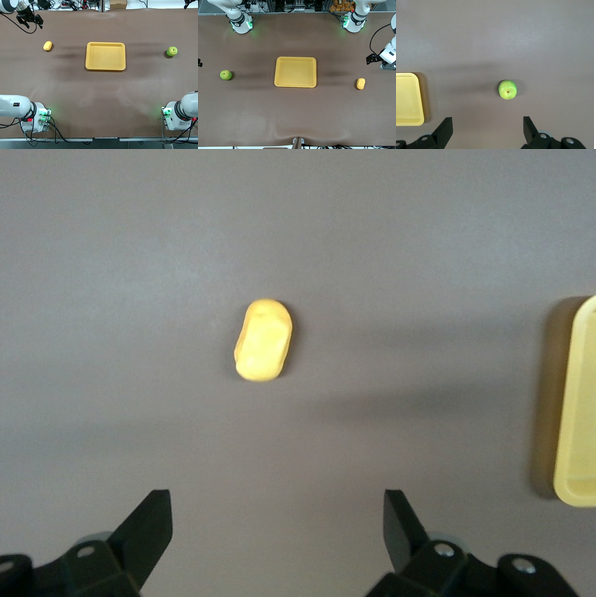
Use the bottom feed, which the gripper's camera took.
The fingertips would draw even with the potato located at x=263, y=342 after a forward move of 0.23m.
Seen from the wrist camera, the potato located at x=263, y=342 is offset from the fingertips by 0.03m left.
